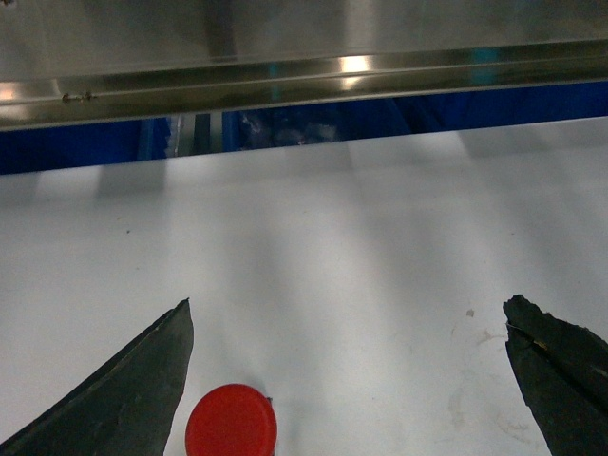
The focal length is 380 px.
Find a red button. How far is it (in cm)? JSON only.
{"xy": [231, 420], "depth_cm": 15.5}
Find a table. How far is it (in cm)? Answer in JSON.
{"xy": [360, 247], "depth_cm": 28.9}
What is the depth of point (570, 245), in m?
0.294
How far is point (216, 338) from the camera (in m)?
0.250
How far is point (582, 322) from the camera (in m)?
0.261
